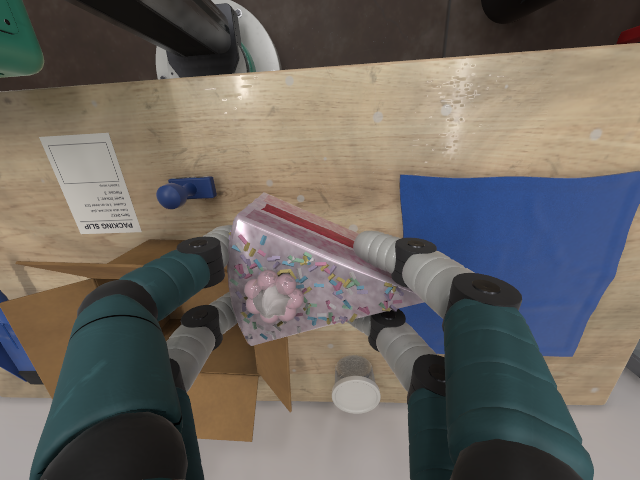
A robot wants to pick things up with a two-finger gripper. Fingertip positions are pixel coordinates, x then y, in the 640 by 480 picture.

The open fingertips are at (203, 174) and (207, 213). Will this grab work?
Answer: No

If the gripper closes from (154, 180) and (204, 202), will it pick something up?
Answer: Yes

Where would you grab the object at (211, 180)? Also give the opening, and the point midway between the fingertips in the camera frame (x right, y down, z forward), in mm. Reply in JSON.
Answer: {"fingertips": [[174, 172], [183, 211]], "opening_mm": 51, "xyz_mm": [-184, -62, 339]}

